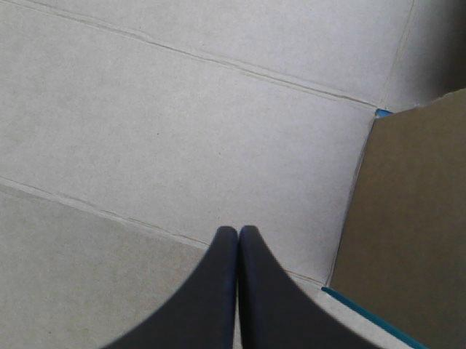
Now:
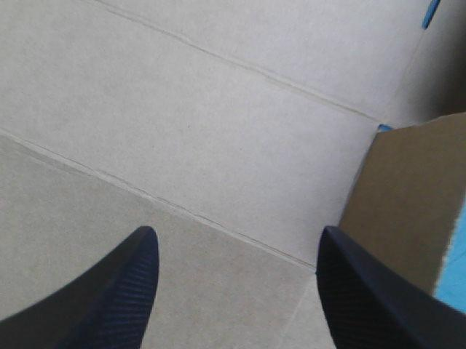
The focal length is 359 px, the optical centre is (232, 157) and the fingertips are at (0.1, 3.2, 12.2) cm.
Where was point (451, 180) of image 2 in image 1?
out of view
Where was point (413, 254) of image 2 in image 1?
[435, 268]
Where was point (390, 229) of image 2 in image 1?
[403, 235]
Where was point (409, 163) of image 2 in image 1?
[416, 153]
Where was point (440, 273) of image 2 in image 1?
out of view
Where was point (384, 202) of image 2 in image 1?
[392, 202]
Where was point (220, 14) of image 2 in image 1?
[181, 5]
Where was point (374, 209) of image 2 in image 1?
[381, 209]
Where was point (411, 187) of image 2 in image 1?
[422, 181]
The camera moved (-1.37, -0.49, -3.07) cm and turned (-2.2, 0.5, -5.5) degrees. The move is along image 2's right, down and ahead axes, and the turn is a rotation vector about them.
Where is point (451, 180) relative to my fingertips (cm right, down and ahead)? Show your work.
Same point in image 1: out of view, so can't triangulate
Estimated depth ~ 14.9 cm
Right of the camera = (x - centre x) * depth / focal length = (451 - 232) * 14.9 / 359 = 9.1 cm
Down from the camera = (y - centre y) * depth / focal length = (180 - 157) * 14.9 / 359 = 1.0 cm
Offset = (right, down, depth) - fingertips = (9.1, 1.0, 14.9) - (0.1, 3.2, 12.2) = (9.0, -2.2, 2.7) cm
Between the fingers? no
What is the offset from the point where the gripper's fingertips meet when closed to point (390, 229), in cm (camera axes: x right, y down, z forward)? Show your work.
Same point in image 1: (403, 235)
Lens distortion: small
Without the rotation = (403, 235) rotated by (2.2, -0.5, 5.5) degrees = (390, 236)
Shift in y = 236 - 229 = 7 px, too small to triangulate
Estimated depth ~ 17.3 cm
Right of the camera = (x - centre x) * depth / focal length = (390 - 232) * 17.3 / 359 = 7.6 cm
Down from the camera = (y - centre y) * depth / focal length = (229 - 157) * 17.3 / 359 = 3.5 cm
Offset = (right, down, depth) - fingertips = (7.6, 3.5, 17.3) - (0.1, 3.2, 12.2) = (7.5, 0.3, 5.1) cm
Between the fingers? no
